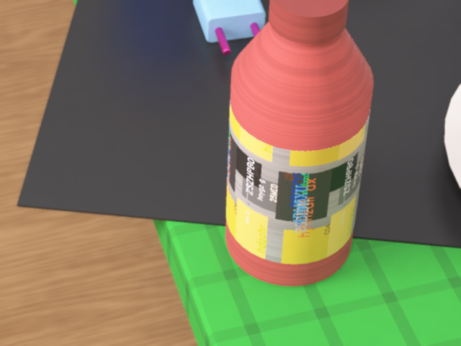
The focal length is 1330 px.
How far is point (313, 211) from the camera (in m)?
0.55
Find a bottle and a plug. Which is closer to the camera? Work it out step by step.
Bottle: pixel (297, 144), depth ≈ 52.5 cm
Plug: pixel (230, 20), depth ≈ 69.3 cm
Depths: 52.5 < 69.3
Answer: bottle
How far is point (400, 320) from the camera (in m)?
0.58
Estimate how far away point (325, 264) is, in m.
0.58
